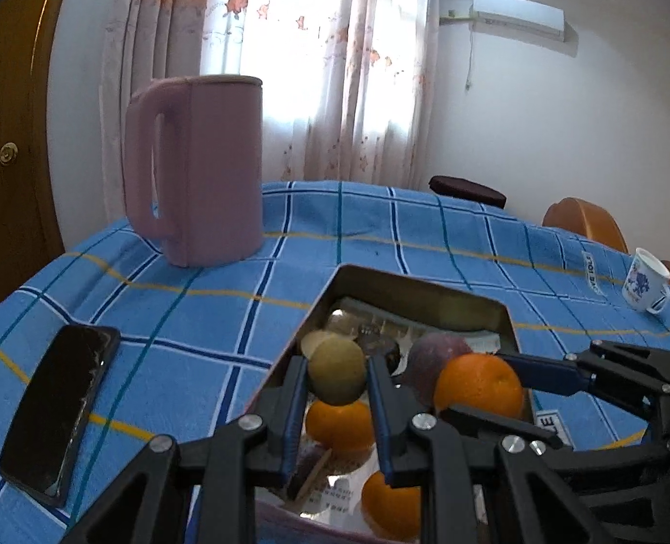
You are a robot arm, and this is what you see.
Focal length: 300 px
The purple fruit located at column 435, row 355 is how far from the camera? Roughly is fine. Spell it out. -> Sixteen centimetres.
Determine whether the small yellow-green fruit located at column 337, row 375 is positioned at a distance of less than 6 centimetres from the camera. Write 1 for yes and 0 for no. -> 0
Estimate the camera's range to the surface at column 557, row 316. Roughly is fine. Spell it out. -> Twenty-nine centimetres.
Checking: how far is the surface at column 301, row 501 from the blue checked tablecloth located at column 175, row 319? Roughly is fine. Spell it out. -> Eighteen centimetres.
What is the depth separation between the blue checked tablecloth located at column 175, row 319 and the pink jug located at column 199, row 168, the farther of the two? Roughly is fine. Spell it out. -> Four centimetres.
Would you say the open metal tin located at column 423, row 294 is behind the surface at column 301, row 501, depth-wise, from the camera's view? Write 1 for yes and 0 for no. -> 1
